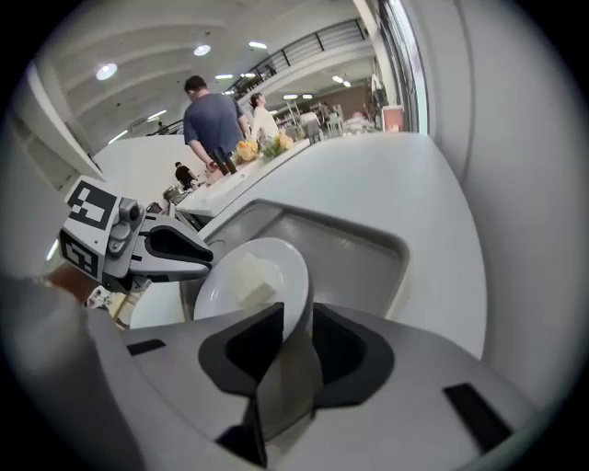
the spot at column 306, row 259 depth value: 17 cm.
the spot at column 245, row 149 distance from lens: 79 cm.
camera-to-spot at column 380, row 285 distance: 12 cm.
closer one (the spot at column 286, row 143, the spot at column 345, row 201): The spot at column 345, row 201.
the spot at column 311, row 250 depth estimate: 18 cm.
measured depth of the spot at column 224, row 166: 81 cm.
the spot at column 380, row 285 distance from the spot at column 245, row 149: 99 cm.
